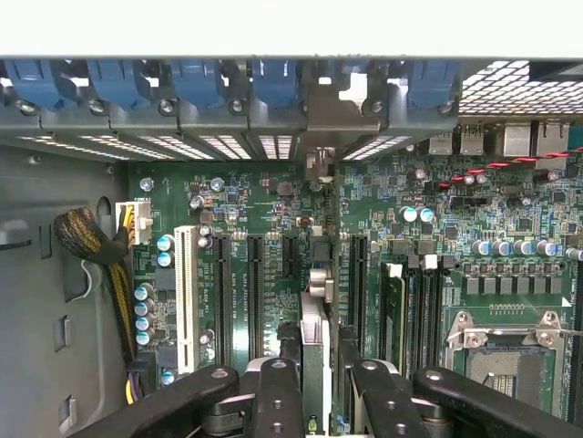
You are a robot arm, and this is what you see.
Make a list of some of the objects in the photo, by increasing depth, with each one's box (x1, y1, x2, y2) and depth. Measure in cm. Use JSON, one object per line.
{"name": "black braided cable bundle", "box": [55, 207, 137, 364], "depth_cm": 14.7}
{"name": "green motherboard", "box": [129, 151, 583, 418], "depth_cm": 22.1}

